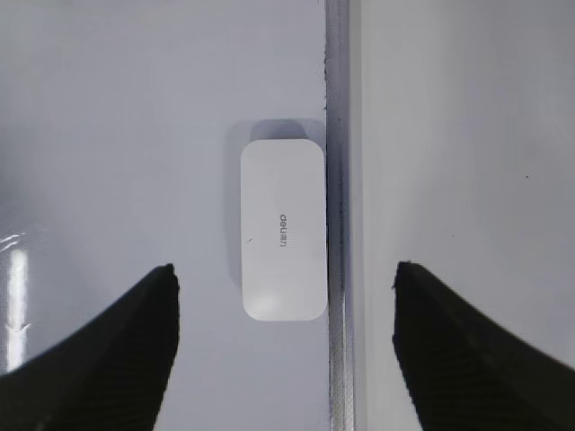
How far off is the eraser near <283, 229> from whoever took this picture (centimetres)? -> 32
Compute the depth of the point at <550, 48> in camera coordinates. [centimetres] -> 36
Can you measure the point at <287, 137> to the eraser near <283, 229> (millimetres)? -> 79
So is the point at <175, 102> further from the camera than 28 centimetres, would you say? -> Yep.
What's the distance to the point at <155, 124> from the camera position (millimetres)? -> 355
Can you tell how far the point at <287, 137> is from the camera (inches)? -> 14
